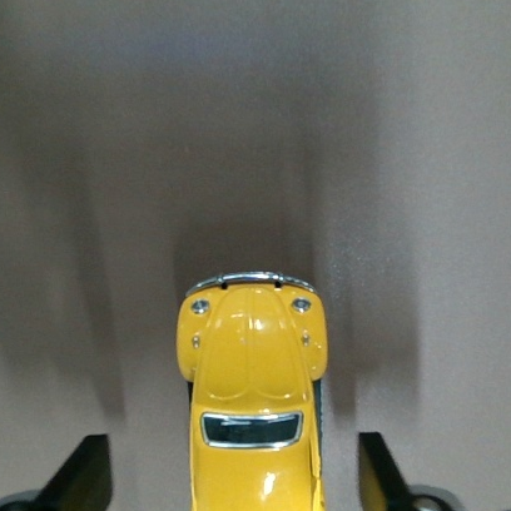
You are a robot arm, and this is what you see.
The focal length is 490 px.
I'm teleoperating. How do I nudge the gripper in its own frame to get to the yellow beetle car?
0.7 centimetres to the right, 2.3 centimetres up and 3.8 centimetres back in the gripper frame.
